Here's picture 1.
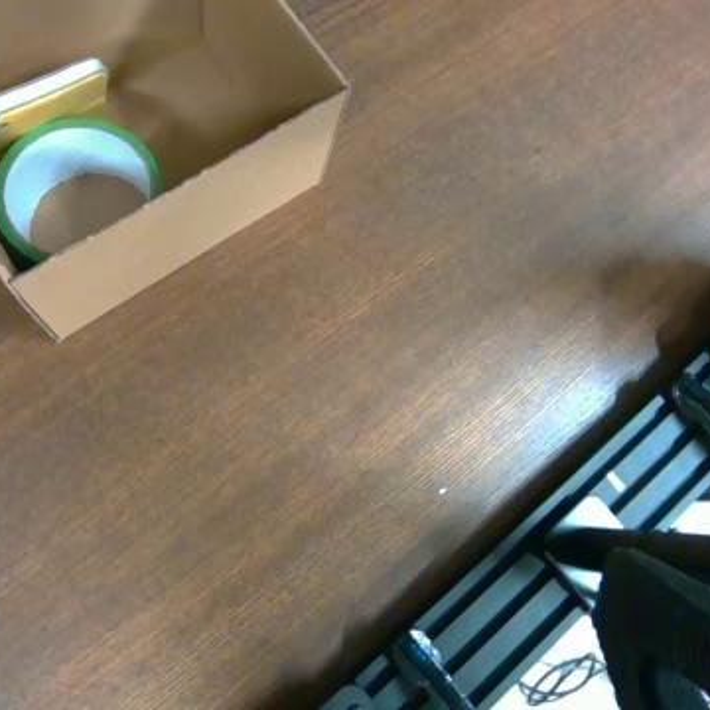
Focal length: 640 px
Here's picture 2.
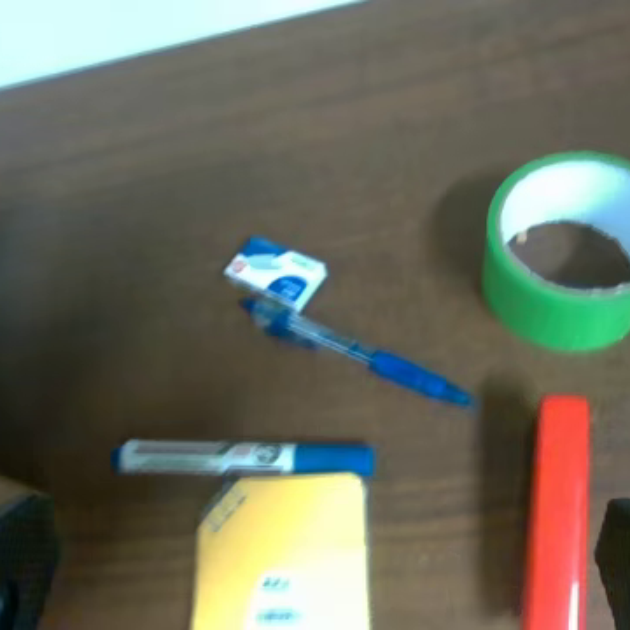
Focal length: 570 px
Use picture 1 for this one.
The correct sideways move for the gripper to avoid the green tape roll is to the right.
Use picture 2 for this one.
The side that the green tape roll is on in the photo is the right.
